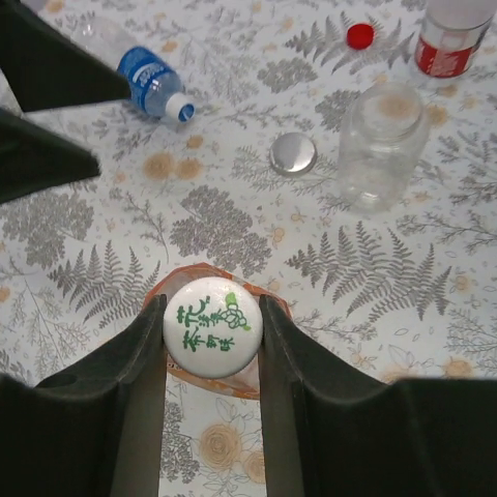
Input: After spinning the image a full circle, would the red cap at pixel (360, 33) lie right or left of centre?
[1] right [2] left
Output: 1
Input: Which way, right or left, should the red cap at pixel (360, 33) be pushed, as seen from the camera, to bring it to the middle of the picture?
[1] left [2] right
Output: 1
Input: Sliding a ruler held flat across the picture from its bottom edge upward, which of the red cap at pixel (360, 33) or the silver cap at pixel (292, 150) does the ruler reach first?
[1] the silver cap [2] the red cap
Output: 1
